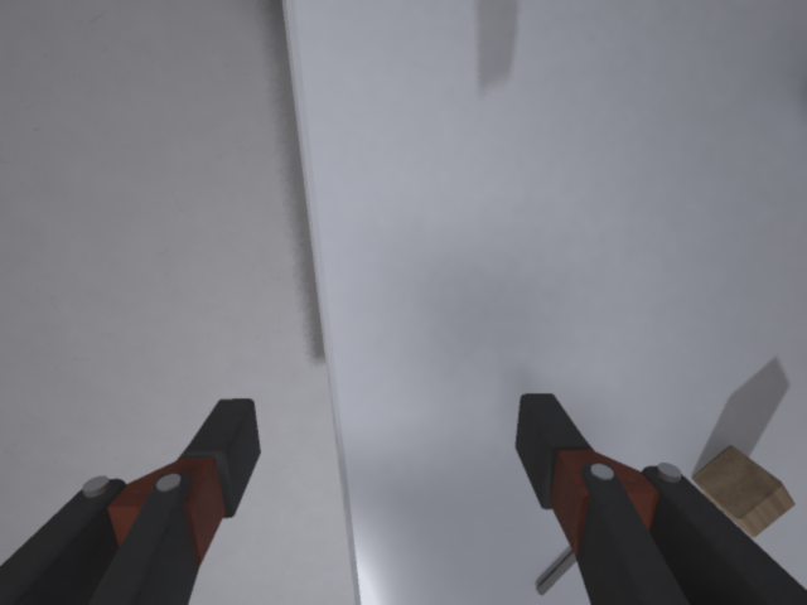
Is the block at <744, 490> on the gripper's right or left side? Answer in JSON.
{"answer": "right"}

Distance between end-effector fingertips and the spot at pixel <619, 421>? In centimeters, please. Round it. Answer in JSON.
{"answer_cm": 14}

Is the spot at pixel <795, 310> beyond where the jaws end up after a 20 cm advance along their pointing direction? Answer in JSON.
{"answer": false}

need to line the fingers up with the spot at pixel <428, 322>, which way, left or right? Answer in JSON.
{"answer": "right"}

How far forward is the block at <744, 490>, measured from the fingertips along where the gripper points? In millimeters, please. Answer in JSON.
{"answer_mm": 68}

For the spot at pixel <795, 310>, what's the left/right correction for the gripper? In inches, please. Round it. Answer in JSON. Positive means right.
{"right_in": 8}

